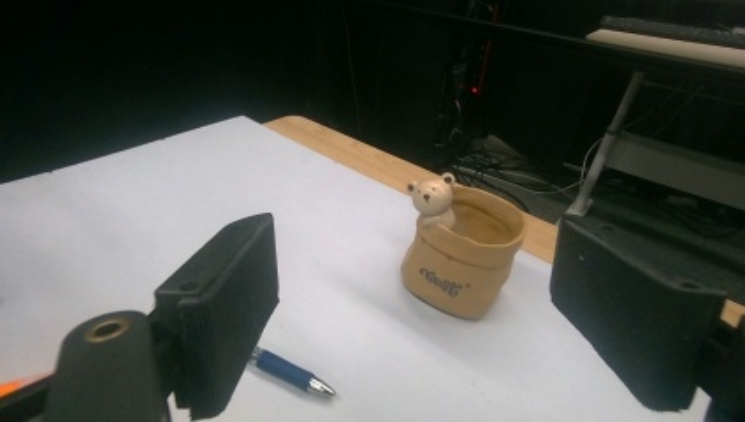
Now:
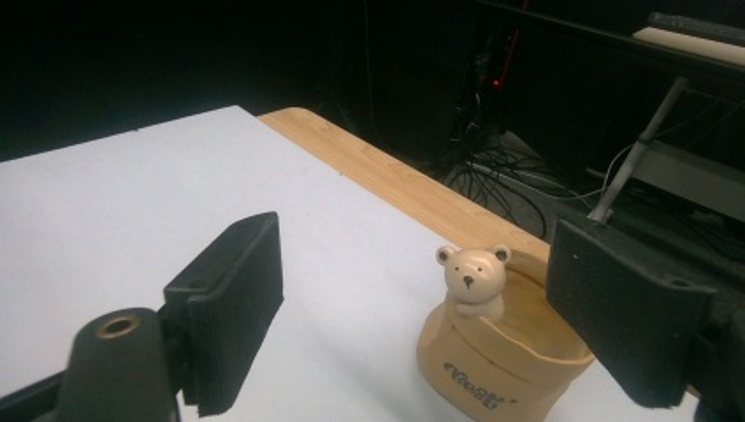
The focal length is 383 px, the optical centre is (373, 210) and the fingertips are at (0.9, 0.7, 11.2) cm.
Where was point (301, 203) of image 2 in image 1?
[305, 184]
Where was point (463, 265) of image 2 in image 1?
[423, 189]
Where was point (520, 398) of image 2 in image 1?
[472, 281]
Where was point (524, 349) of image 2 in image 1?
[468, 240]
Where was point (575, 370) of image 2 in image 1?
[505, 252]
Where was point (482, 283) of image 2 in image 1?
[436, 198]
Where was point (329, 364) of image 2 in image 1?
[335, 285]
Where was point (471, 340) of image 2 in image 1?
[434, 243]
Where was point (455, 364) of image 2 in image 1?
[427, 267]
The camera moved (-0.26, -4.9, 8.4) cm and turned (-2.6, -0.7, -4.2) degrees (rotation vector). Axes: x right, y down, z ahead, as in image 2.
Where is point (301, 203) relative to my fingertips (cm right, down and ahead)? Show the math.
Same point in image 1: (305, 184)
Lens distortion: small
With the camera's turn undone = (305, 184) rotated by (2.6, 0.7, 4.2) degrees = (312, 162)
Disparity in y = 162 - 203 = -41 px
Pixels from centre = 162 - 210 = -48 px
Depth = (focal length * move down - pixels from centre * move ahead) / disparity = (383 * (-4.9) - (-48) * 8.4) / (-41) = (-1876.7 - (-403.2)) / (-41) = -1473.5 / (-41) = 35.9 cm
Right of the camera = (x - centre x) * depth / focal length = (301 - 373) * 35.9 / 383 = -6.7 cm
Down from the camera = (y - centre y) * depth / focal length = (203 - 210) * 35.9 / 383 = -0.7 cm
From the fingertips = (right, down, depth) - fingertips = (-6.7, -0.7, 35.9) - (0.9, 0.7, 11.2) = (-7.6, -1.4, 24.7) cm
If I closed now, would that point be between the fingertips? no
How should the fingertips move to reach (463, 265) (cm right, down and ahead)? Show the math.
Same point in image 1: (423, 189)
Lens distortion: small
With the camera's turn undone = (423, 189) rotated by (2.6, 0.7, 4.2) degrees = (430, 175)
Disparity in y = 175 - 265 = -90 px
Pixels from centre = 175 - 210 = -35 px
Depth = (focal length * move down - pixels from centre * move ahead) / disparity = (383 * (-4.9) - (-35) * 8.4) / (-90) = (-1876.7 - (-294)) / (-90) = -1582.7 / (-90) = 17.6 cm
Right of the camera = (x - centre x) * depth / focal length = (463 - 373) * 17.6 / 383 = 4.1 cm
Down from the camera = (y - centre y) * depth / focal length = (265 - 210) * 17.6 / 383 = 2.5 cm
From the fingertips = (right, down, depth) - fingertips = (4.1, 2.5, 17.6) - (0.9, 0.7, 11.2) = (3.2, 1.8, 6.4) cm
If I closed now, would that point be between the fingertips? no
